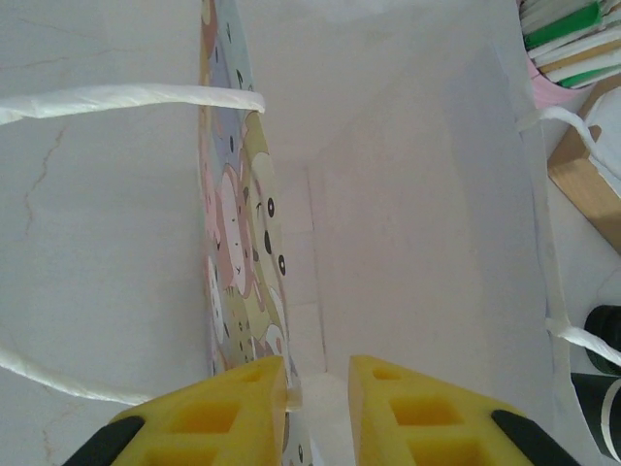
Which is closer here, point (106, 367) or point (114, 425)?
point (114, 425)

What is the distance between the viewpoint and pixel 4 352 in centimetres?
29.3

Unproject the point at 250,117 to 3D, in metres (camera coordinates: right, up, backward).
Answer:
(-0.015, 0.029, -0.096)

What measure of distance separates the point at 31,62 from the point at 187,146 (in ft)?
0.48

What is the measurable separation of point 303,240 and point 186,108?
0.17m

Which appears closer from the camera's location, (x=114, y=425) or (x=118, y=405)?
(x=114, y=425)

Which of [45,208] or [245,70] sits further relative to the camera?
[45,208]

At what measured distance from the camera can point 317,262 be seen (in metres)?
0.39

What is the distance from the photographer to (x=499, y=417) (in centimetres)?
6.1

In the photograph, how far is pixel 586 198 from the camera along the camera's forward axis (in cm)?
49.6

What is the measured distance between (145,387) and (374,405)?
0.31 metres

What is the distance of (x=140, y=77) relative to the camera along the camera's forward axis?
0.36m

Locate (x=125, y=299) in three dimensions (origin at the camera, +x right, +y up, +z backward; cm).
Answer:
(-15.9, -5.8, -32.6)

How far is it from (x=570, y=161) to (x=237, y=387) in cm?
54.2

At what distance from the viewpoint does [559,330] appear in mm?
122

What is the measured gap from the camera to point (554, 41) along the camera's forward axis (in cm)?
28.4

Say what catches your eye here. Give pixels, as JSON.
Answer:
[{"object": "twisted white paper handle", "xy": [136, 97]}]

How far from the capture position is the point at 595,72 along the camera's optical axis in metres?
0.29
